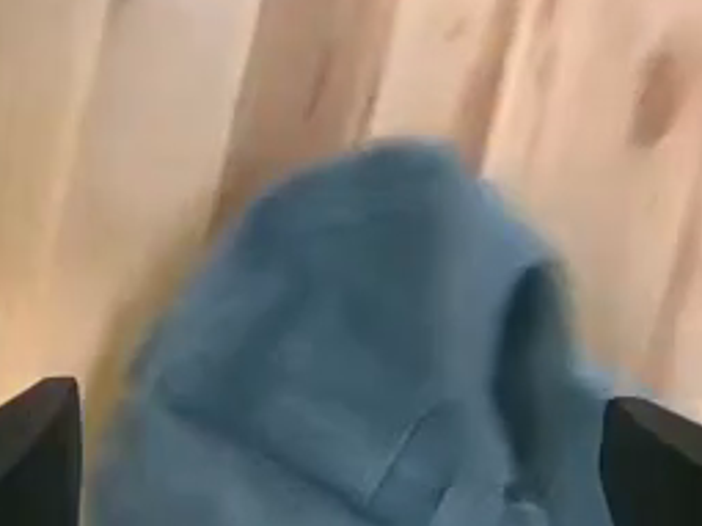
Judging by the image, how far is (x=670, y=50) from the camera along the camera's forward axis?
1.090 ft

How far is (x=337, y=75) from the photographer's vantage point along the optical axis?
0.283 meters

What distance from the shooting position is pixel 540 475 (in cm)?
28.8

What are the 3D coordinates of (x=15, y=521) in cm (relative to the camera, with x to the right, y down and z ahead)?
(-3.0, 2.3, 7.6)

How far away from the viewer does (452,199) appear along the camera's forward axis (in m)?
0.233

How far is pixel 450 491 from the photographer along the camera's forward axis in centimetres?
29.8

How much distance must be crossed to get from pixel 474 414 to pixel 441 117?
0.102 meters

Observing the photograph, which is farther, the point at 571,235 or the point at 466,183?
the point at 571,235

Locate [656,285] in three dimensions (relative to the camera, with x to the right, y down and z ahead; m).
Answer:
(0.114, 0.009, 0.340)

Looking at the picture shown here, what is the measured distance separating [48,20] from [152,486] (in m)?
0.134

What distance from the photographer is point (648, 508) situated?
10.0cm

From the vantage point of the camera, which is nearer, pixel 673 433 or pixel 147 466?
pixel 673 433

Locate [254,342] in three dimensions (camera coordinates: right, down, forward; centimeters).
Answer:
(-2.9, 2.4, 26.1)

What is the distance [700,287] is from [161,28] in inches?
8.79

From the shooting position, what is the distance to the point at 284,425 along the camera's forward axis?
0.275 m

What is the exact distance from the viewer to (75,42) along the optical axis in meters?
0.252

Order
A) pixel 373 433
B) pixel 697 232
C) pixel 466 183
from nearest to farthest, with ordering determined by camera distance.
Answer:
pixel 466 183
pixel 373 433
pixel 697 232

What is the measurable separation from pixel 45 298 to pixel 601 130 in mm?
199

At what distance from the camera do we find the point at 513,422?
258mm

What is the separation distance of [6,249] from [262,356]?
0.262 feet

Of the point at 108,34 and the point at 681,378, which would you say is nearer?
the point at 108,34

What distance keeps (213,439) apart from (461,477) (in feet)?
0.289

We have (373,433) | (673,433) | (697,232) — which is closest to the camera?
(673,433)
